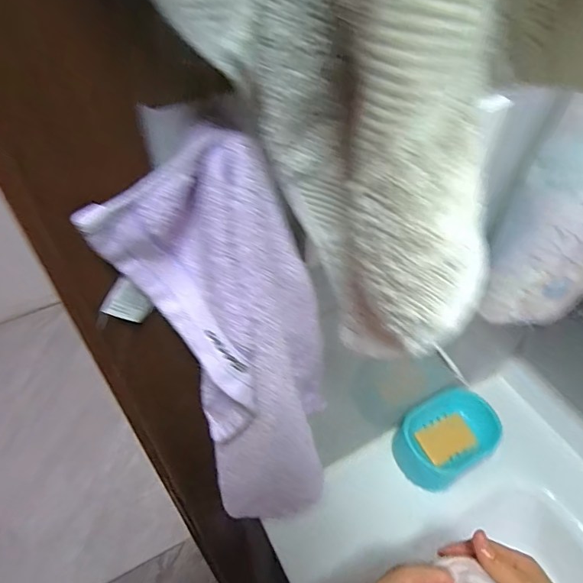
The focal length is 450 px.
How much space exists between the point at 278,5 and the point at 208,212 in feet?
0.312

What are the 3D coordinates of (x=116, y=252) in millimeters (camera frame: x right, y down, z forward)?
(-88, -19, 229)

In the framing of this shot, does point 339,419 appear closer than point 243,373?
No

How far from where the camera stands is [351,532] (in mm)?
639

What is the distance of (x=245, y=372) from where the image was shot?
0.274m

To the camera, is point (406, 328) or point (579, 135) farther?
point (579, 135)

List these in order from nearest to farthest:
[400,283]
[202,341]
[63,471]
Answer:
[400,283], [202,341], [63,471]

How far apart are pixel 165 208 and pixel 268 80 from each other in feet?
0.251

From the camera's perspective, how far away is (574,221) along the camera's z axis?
1.174 feet

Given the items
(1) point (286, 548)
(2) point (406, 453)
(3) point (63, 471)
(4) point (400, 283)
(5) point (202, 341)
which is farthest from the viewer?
(3) point (63, 471)

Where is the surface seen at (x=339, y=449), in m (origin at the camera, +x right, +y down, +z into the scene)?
(0.078, 0.256, 0.730)

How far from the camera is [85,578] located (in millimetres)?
1260

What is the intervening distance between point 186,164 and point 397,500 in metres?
0.621

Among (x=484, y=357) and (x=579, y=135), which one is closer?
(x=579, y=135)

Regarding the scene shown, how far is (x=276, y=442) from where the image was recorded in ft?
1.155

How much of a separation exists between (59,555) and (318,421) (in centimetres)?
103.2

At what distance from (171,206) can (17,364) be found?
68.18 inches

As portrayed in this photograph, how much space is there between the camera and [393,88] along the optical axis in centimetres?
13.1

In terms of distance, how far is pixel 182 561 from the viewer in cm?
128.1

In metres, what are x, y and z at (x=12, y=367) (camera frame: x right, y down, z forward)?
(-1.003, 0.273, 1.641)

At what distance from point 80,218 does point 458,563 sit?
0.466m

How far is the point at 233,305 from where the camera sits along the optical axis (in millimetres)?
248

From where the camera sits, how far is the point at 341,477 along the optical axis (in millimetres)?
671
